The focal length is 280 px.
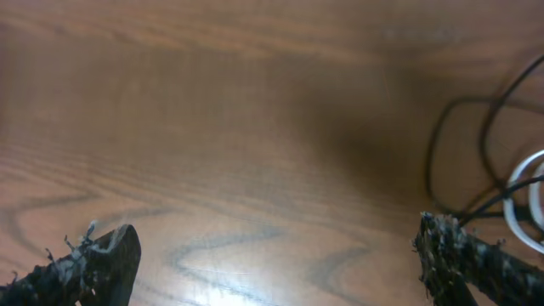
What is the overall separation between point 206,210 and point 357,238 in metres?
0.145

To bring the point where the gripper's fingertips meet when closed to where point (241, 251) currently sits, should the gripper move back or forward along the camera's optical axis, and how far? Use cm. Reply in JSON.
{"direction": "forward", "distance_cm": 16.6}

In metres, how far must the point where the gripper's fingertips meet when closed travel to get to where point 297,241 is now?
0.171

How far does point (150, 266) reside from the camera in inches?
10.47

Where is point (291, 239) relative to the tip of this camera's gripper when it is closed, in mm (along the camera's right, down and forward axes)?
(21, 47, 163)

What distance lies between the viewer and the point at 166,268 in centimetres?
26.4

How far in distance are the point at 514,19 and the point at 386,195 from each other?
22.6 cm

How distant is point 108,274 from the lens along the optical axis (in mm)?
78

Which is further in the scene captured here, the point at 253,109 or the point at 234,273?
the point at 253,109

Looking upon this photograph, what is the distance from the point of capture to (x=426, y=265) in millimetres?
89

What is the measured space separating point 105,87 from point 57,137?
7.7 cm

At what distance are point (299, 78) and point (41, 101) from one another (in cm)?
29.8

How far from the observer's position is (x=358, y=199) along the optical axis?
25.9cm

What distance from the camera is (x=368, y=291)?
0.242 m

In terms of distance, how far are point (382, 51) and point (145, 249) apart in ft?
1.029

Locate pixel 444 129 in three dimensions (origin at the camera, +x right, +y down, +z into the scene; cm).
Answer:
(16.9, -2.1, 26.4)

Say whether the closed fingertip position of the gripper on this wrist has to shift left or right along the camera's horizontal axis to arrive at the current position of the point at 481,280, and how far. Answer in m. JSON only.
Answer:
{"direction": "right", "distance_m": 0.051}

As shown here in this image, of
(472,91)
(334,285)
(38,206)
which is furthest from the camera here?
(38,206)

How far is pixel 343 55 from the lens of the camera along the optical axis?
29.0cm

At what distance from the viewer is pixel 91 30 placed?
0.330 m

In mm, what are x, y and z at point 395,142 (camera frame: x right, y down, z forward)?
(122, -9, 266)

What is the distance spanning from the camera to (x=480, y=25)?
28.2 centimetres

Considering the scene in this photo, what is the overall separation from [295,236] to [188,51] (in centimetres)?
23.1

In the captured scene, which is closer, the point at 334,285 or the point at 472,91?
the point at 334,285

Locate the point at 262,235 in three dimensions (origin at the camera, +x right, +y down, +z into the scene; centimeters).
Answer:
(-0.7, 8.0, 26.1)

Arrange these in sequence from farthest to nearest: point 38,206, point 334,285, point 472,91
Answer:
point 38,206 > point 472,91 > point 334,285
